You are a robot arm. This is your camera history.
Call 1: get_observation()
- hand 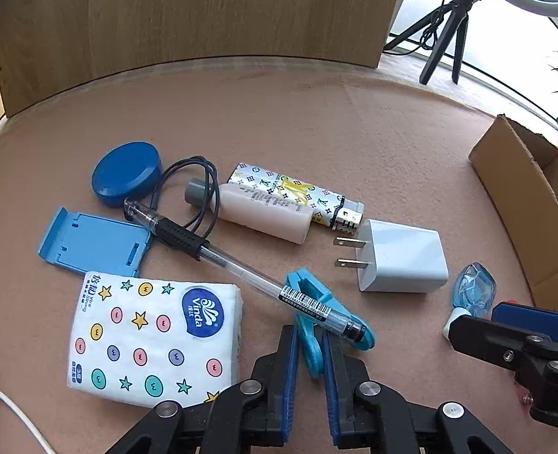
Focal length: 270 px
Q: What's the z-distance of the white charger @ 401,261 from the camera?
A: About 12.4 cm from the camera.
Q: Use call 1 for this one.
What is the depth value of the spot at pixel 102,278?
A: About 10.0 cm from the camera.
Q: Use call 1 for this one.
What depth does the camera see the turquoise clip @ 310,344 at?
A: 10.8 cm.
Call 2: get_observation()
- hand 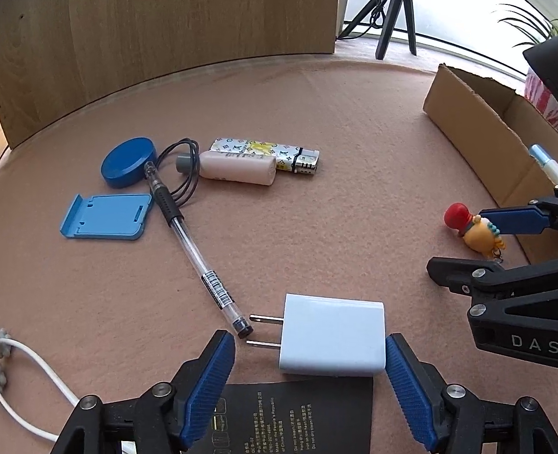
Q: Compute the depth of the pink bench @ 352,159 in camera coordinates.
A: Its depth is about 20.5 cm.
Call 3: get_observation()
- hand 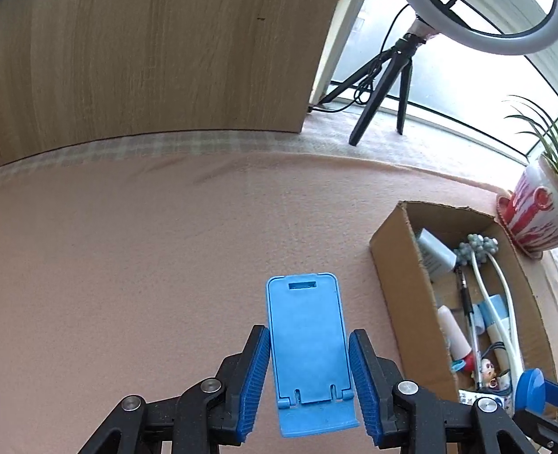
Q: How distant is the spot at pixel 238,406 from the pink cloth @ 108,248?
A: They're about 20.5 cm apart.
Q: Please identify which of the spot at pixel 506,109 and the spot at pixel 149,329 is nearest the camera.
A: The closer one is the spot at pixel 149,329.
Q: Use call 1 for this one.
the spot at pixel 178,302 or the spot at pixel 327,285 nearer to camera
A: Going with the spot at pixel 178,302.
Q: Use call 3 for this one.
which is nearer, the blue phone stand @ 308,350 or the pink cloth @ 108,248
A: I'd say the blue phone stand.
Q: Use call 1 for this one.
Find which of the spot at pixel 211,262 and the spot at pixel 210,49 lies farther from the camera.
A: The spot at pixel 210,49 lies farther out.
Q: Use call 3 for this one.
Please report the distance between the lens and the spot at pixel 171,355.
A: Looks like 17.0 cm.
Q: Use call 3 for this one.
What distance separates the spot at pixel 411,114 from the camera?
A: I'd say 49.6 cm.
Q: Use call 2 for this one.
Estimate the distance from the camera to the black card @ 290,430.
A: Depth: 10.0 cm.
